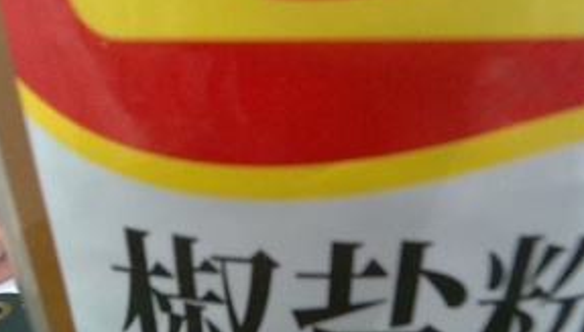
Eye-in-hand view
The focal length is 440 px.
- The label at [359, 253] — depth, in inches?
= 1.8
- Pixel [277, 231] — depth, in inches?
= 1.8
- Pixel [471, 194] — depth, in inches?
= 1.8
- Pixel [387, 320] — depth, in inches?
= 1.9
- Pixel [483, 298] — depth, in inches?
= 1.9
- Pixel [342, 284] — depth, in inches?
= 1.9
